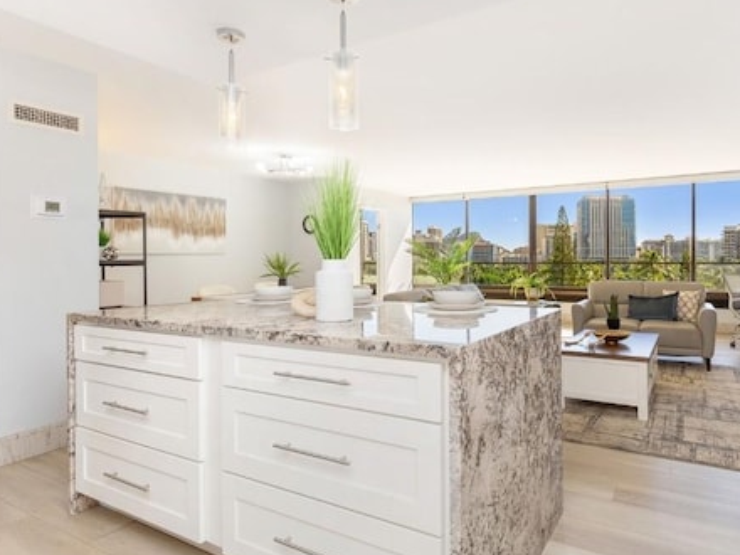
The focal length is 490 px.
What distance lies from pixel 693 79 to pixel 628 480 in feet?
9.31

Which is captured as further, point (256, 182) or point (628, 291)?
point (256, 182)

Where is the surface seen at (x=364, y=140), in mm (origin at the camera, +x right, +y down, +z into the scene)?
(-45, -1541, 5451)

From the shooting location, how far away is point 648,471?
2.45 m

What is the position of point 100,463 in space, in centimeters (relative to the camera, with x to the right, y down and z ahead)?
(-110, 76, 218)

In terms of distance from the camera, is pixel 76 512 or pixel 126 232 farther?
pixel 126 232

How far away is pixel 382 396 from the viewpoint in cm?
133

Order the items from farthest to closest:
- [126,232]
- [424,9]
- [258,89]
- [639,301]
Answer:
[126,232] → [639,301] → [258,89] → [424,9]

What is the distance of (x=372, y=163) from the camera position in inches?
264

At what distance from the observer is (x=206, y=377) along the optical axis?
1775 mm

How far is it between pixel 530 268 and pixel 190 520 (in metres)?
8.23

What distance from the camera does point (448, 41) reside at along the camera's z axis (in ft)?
9.57

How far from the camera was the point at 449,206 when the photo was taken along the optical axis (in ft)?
32.3

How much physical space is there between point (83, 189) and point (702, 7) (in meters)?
3.79

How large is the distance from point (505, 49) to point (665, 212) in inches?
242

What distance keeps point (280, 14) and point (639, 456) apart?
2.98 metres

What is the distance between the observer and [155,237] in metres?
6.66

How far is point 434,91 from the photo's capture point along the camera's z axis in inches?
151

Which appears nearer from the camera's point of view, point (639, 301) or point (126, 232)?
point (639, 301)

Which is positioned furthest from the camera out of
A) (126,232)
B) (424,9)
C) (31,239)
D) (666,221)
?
(666,221)

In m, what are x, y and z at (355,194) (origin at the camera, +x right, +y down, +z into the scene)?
(-0.04, -0.30, 1.76)

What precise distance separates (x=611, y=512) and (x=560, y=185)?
7.11 meters

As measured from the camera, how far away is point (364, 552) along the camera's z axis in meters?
1.40
